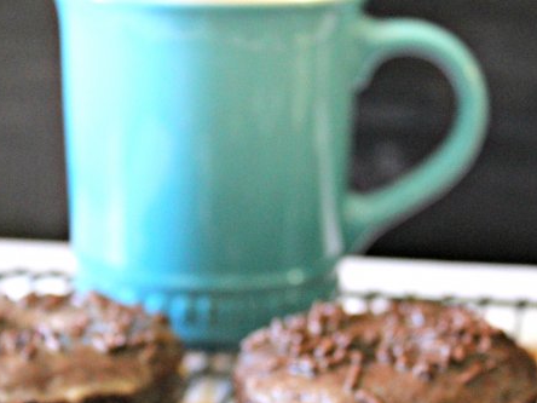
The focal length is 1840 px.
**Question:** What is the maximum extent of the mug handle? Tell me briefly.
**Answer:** About 0.069 meters.

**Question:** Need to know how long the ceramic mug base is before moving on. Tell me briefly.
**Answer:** I'd put the ceramic mug base at 0.074 meters.

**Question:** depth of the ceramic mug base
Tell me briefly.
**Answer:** It's about 0.534 meters away.

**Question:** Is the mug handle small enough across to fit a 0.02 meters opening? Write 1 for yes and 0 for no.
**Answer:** 0

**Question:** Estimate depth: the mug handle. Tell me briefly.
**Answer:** Close to 0.547 meters.

